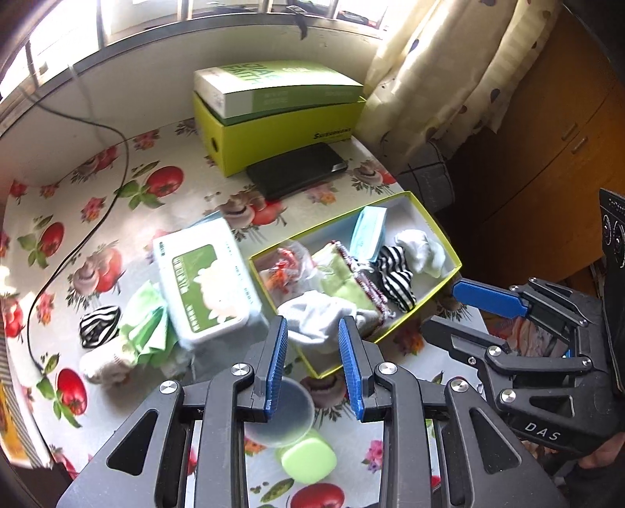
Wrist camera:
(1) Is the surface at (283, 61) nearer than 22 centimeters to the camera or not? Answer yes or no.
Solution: No
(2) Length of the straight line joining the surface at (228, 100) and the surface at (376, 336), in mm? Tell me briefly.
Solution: distance from the surface at (228, 100) to the surface at (376, 336) is roughly 328 millimeters
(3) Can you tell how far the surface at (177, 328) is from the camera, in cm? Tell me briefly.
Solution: From the lens, the surface at (177, 328) is about 19.0 centimeters away.
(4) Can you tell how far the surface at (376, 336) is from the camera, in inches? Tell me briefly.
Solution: Seen from the camera, the surface at (376, 336) lies at a depth of 10.2 inches.
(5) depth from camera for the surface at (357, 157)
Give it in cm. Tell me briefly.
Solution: In this image, the depth of the surface at (357, 157) is roughly 42.4 centimeters.
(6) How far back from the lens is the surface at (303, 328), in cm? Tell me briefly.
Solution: The surface at (303, 328) lies at roughly 22.4 centimeters from the camera.
